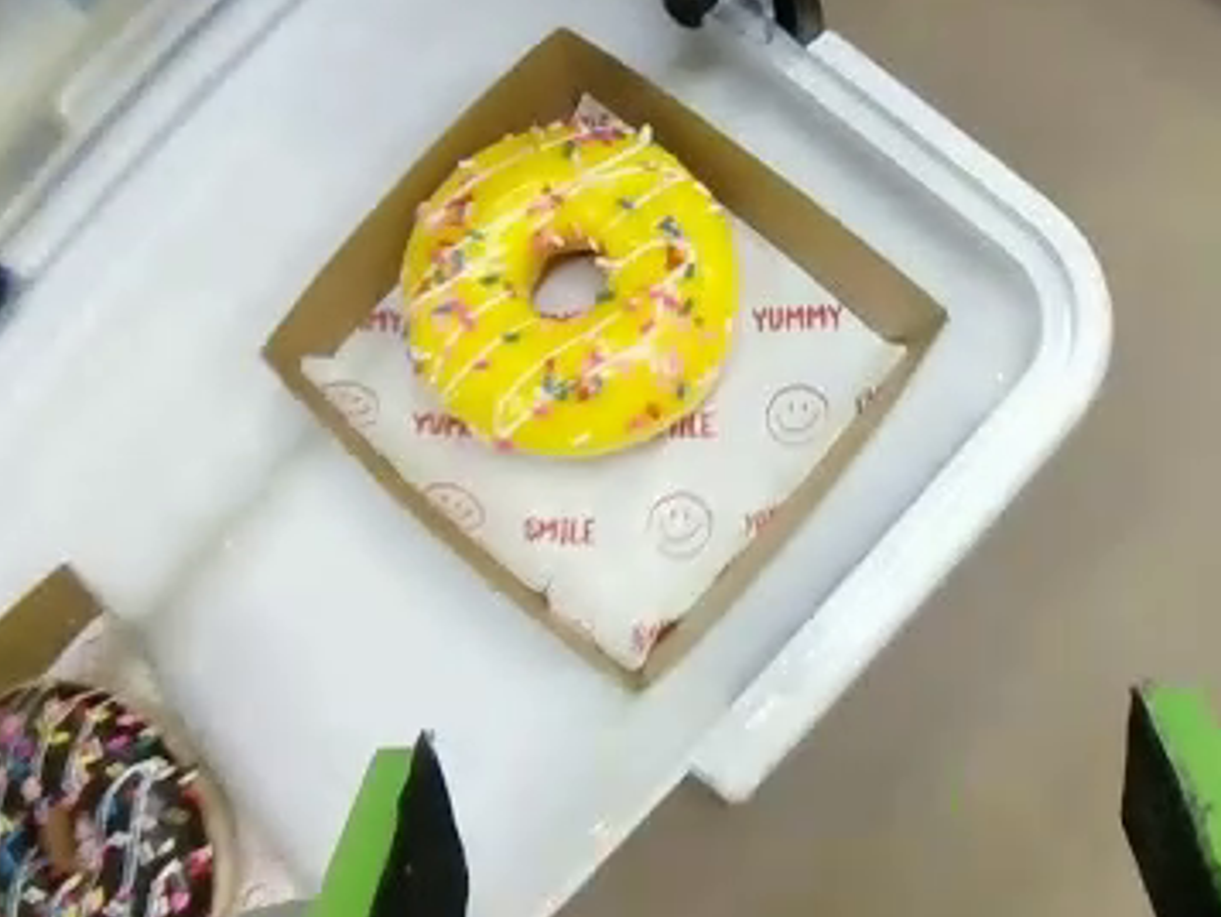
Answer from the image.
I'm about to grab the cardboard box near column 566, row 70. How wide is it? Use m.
0.147 metres

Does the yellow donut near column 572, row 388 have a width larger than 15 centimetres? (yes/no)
No

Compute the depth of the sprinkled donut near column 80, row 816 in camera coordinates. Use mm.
291 millimetres

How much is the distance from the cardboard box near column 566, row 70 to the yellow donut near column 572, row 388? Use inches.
3.9 inches

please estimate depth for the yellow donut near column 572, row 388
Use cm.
31.7 centimetres

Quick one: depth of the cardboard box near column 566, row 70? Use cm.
35.2 centimetres

